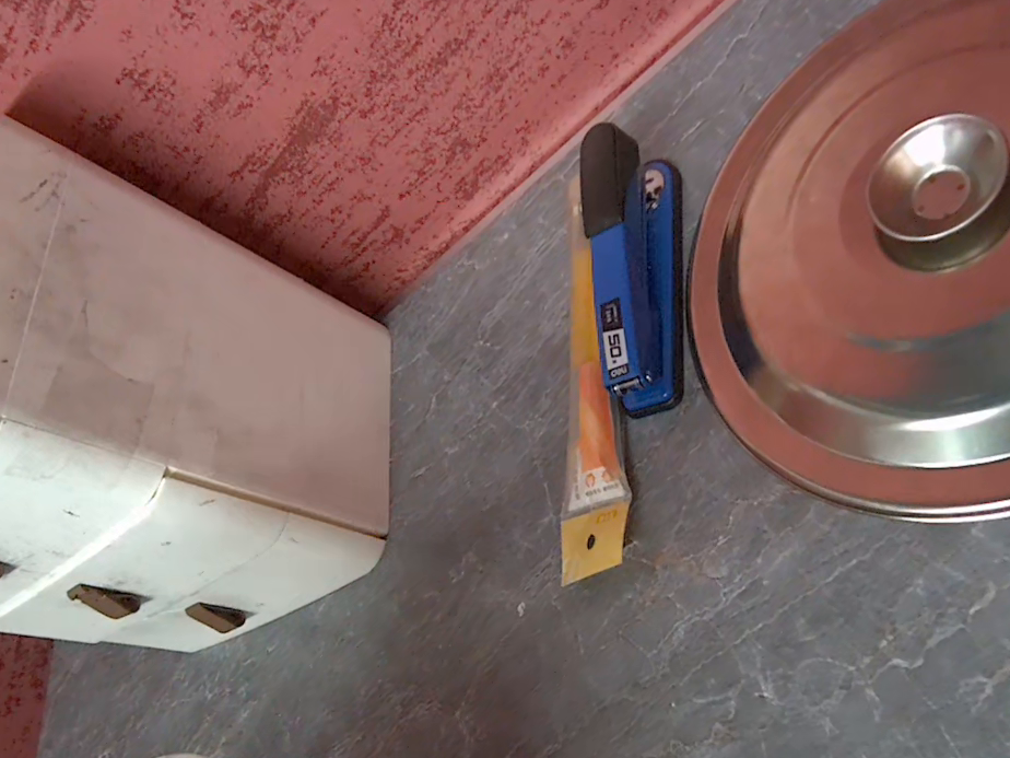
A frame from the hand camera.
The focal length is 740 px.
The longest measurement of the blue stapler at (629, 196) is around 14.8 centimeters.
